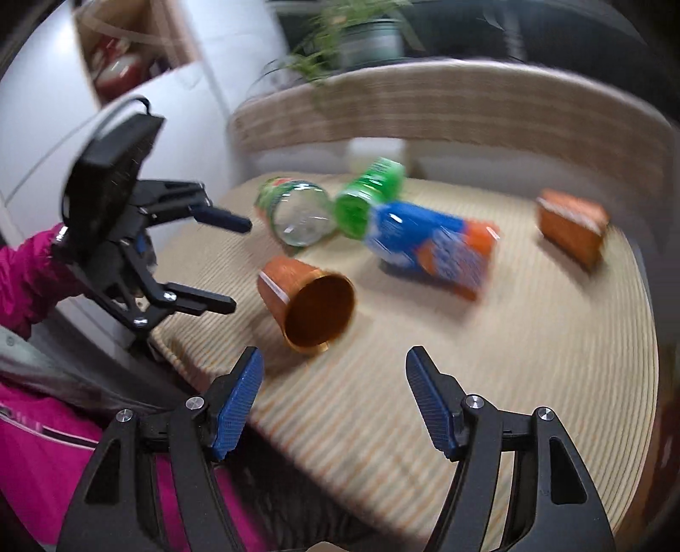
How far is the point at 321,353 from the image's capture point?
22.4cm

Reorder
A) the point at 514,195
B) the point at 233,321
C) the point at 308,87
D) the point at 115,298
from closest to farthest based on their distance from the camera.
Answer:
1. the point at 115,298
2. the point at 233,321
3. the point at 514,195
4. the point at 308,87

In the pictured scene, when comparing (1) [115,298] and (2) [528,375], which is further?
(2) [528,375]

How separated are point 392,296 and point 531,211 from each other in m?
0.237

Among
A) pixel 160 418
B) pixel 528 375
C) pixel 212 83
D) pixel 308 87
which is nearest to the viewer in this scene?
pixel 160 418

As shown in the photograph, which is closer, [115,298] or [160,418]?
[160,418]

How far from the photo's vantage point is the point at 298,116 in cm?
45.7

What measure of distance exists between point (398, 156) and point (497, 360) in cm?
32.1

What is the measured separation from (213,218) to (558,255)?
0.354 m

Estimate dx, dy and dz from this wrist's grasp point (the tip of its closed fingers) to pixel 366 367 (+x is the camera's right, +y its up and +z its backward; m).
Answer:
(0.025, -0.032, -0.073)

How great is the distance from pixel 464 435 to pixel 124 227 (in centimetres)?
22.8

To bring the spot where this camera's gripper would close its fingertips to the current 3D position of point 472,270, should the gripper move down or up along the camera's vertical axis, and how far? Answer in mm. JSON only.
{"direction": "up", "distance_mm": 46}

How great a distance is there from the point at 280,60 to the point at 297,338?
0.816m

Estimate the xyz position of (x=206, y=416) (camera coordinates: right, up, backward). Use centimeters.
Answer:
(-4.1, -4.3, -6.9)

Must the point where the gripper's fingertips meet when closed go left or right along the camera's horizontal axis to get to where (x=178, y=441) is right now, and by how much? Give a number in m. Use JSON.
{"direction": "left", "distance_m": 0.045}

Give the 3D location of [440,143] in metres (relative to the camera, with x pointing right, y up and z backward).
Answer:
(0.166, 0.220, -0.348)

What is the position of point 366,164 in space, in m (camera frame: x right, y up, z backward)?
(0.051, 0.190, -0.391)

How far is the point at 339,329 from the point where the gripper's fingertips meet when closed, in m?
0.102

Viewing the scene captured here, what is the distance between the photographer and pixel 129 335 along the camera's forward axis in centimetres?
52.5

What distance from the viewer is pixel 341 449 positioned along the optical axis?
161 mm

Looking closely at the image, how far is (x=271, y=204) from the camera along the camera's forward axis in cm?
29.0

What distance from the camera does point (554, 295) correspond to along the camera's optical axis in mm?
185

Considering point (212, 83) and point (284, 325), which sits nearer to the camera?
point (284, 325)

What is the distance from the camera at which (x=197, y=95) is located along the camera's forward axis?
46.8 centimetres

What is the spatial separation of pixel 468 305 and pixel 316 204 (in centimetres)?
20.7

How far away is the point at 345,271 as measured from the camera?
0.941ft

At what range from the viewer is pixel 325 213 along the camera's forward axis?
32.0cm
